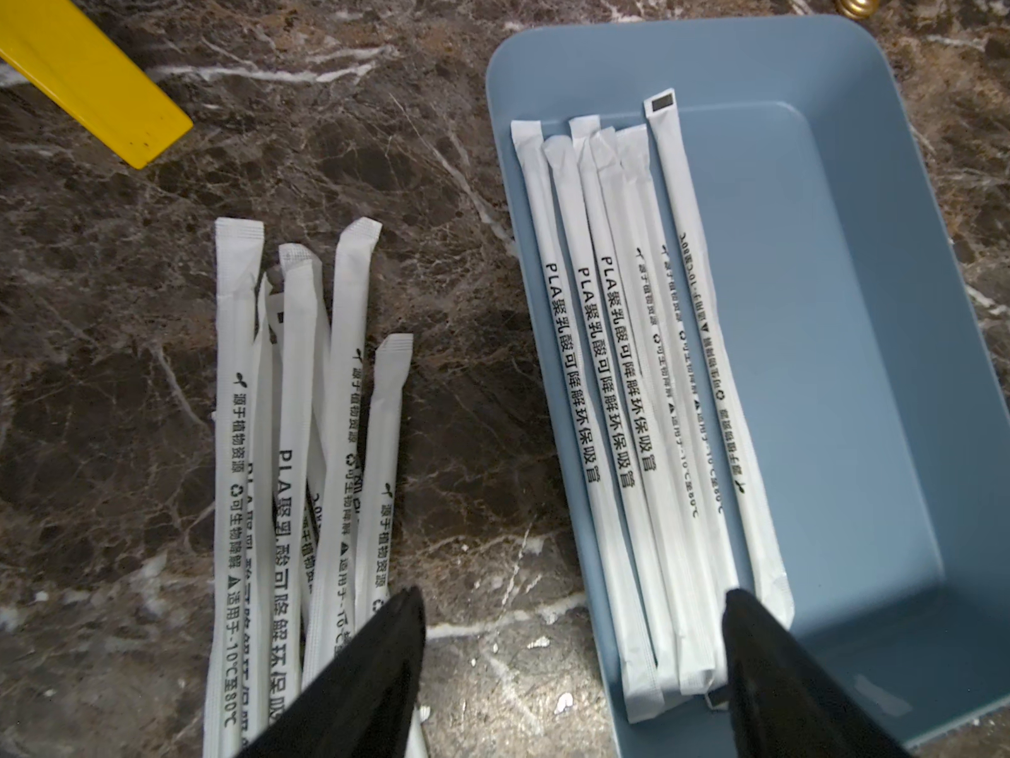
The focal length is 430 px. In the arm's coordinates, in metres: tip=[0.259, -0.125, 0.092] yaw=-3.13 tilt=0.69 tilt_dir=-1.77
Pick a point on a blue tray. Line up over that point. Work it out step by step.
Blue tray: pixel (929, 585)
Where the gripper would land: (528, 542)
Gap right in the picture ≈ 0.188 m
Gap up in the picture ≈ -0.023 m
Picture right, in the arm's axes = (cos(yaw), sin(yaw)) = (cos(-3.13), sin(-3.13)) = (-1.000, -0.012)
Picture up, in the arm's axes = (-sin(yaw), cos(yaw)) = (0.012, -1.000)
Move = gap right × picture right + gap up × picture up = 0.188 × (-1.000, -0.012) + (-0.023) × (0.012, -1.000) = (-0.188, 0.021) m
New position = tip + move = (0.259, -0.125) + (-0.188, 0.021) = (0.071, -0.104) m
Distance to move = √((-0.188)² + 0.021²) = 0.189 m
Lined up before the move (within 0.02 m)? 0.189 ≥ 0.02, so no
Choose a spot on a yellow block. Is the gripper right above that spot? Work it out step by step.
Yellow block: pixel (121, 98)
Where the gripper would land: (528, 542)
Gap right in the picture ≈ -0.163 m
Gap up in the picture ≈ 0.160 m
Picture right, in the arm's axes = (cos(yaw), sin(yaw)) = (cos(-3.13), sin(-3.13)) = (-1.000, -0.012)
Picture up, in the arm's axes = (-sin(yaw), cos(yaw)) = (0.012, -1.000)
Move = gap right × picture right + gap up × picture up = -0.163 × (-1.000, -0.012) + 0.160 × (0.012, -1.000) = (0.165, -0.158) m
New position = tip + move = (0.259, -0.125) + (0.165, -0.158) = (0.424, -0.283) m
Distance to move = √(0.165² + (-0.158)²) = 0.228 m
Lined up (within 0.02 m)? 0.228 ≥ 0.02, so no
